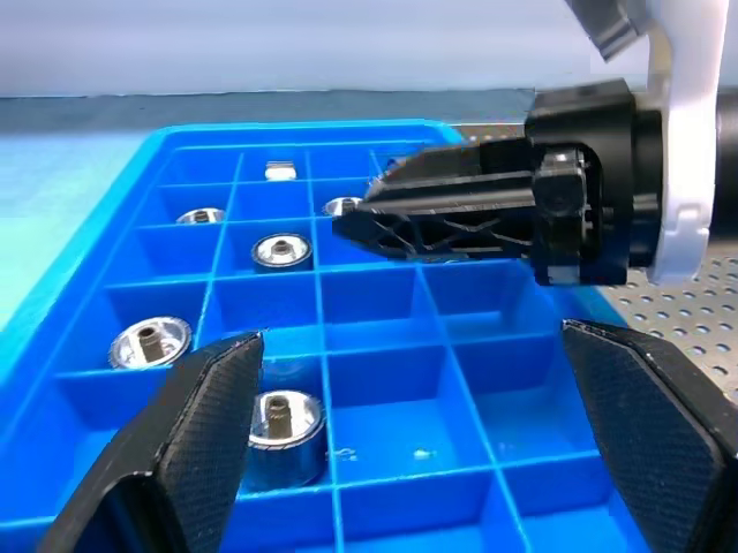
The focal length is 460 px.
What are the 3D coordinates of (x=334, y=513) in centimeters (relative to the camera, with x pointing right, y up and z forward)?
(-1.1, -6.9, 13.4)

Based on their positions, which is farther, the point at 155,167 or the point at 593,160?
the point at 155,167

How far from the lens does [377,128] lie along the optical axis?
1.164ft

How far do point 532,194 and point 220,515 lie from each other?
110mm

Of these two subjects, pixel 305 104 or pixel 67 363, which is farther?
pixel 305 104

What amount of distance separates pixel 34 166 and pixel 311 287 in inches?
13.00

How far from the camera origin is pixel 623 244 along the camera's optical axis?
128mm

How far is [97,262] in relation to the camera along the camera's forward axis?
206 millimetres

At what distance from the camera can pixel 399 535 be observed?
0.156 m

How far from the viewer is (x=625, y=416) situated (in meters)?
0.079

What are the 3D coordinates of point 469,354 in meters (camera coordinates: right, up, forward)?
(0.041, -0.030, 0.188)

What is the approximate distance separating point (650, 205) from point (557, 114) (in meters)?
0.036

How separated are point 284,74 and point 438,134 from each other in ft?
1.079

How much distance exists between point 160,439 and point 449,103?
58.6 cm

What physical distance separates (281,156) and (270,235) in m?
0.101

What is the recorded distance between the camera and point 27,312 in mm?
167

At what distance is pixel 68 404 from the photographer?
0.561 ft

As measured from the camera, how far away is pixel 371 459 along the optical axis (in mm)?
181

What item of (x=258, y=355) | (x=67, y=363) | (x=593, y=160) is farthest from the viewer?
(x=67, y=363)

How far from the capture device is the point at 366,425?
19.3cm

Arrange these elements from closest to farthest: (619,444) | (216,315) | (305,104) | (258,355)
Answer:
1. (619,444)
2. (258,355)
3. (216,315)
4. (305,104)

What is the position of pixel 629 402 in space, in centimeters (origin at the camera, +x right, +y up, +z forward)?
(4.5, -2.1, 7.8)
